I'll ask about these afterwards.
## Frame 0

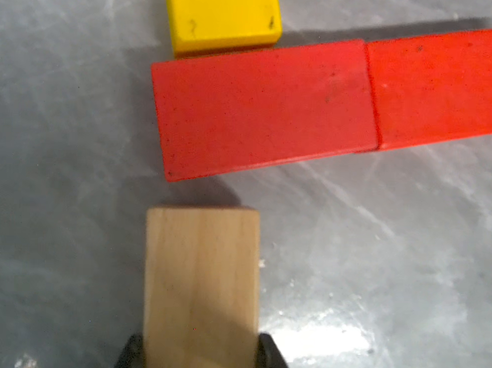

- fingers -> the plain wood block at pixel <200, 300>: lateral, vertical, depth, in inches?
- 0.1 inches left, 1.0 inches up, 0.2 inches back
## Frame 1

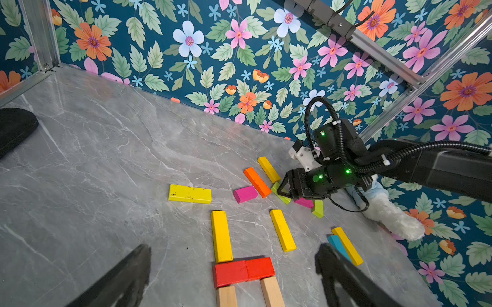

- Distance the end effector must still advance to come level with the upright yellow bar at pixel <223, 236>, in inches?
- 6.6 inches
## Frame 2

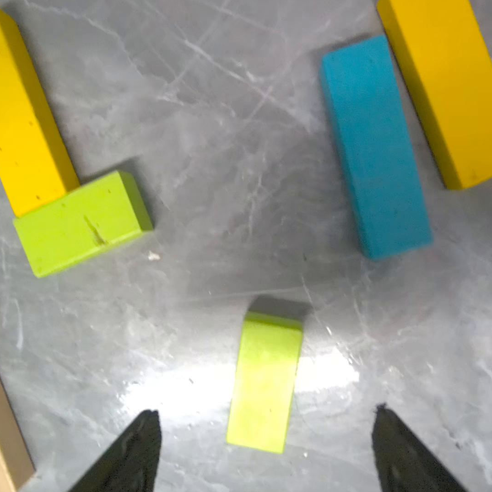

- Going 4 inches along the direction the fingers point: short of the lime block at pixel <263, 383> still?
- No
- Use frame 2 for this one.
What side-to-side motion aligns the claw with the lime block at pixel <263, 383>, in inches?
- 0.2 inches right
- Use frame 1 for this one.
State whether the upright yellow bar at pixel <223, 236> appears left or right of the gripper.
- Left
